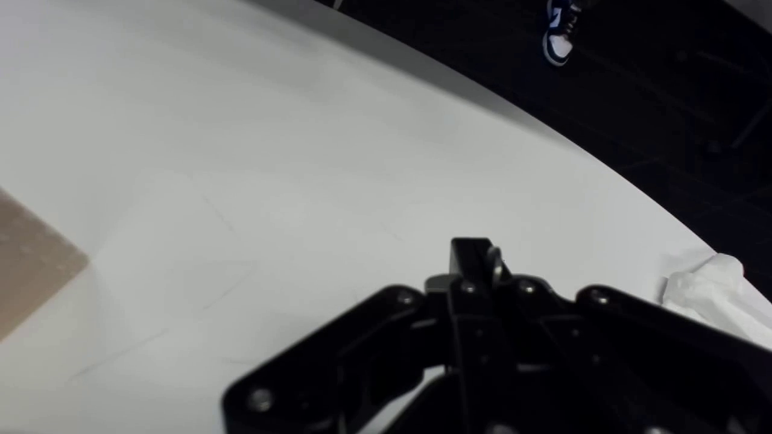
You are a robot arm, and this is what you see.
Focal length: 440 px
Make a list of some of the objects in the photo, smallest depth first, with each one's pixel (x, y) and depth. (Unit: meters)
- brown cardboard box: [36, 261], 0.142 m
- white cloth: [715, 295], 0.320 m
- black and white sneaker: [560, 42], 1.467 m

